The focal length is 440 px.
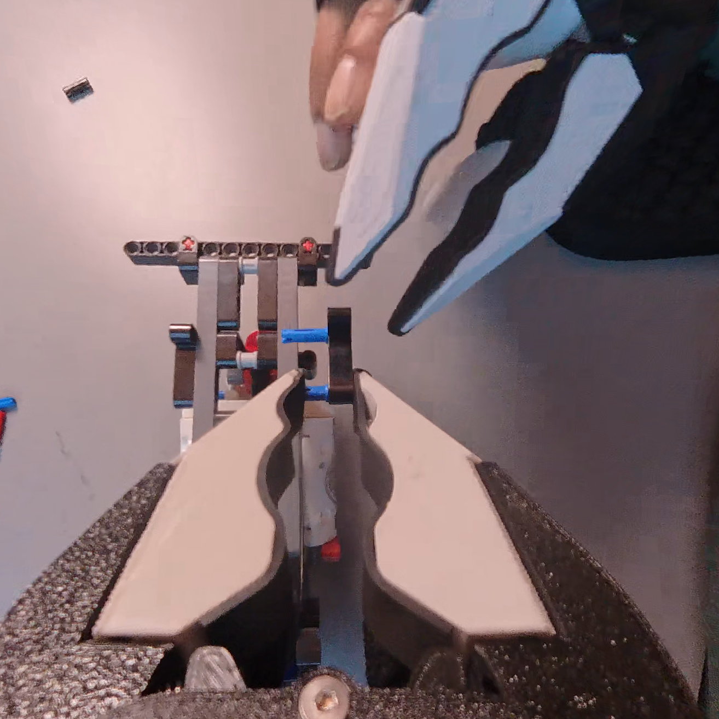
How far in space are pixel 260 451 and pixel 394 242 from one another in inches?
7.95

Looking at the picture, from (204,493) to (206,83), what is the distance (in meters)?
0.29

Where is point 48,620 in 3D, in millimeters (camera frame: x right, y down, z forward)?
(-46, 38, 57)

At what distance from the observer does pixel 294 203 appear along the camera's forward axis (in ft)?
0.90

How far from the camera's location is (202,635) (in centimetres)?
5.7

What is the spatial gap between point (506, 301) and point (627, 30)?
0.14 meters

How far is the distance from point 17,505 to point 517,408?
270mm

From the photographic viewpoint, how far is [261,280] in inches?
7.13

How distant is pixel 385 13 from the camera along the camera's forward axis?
14.0cm

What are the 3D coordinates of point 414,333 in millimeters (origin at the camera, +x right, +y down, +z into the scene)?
(31, -12, 258)

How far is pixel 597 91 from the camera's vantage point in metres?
0.15

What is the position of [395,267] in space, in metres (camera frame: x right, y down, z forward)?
(0.020, -0.050, 0.269)

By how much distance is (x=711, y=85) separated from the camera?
29.9 cm

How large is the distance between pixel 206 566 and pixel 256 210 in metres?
0.24

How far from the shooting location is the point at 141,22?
0.30m

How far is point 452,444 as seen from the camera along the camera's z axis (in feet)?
0.34

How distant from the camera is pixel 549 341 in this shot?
10.40 inches
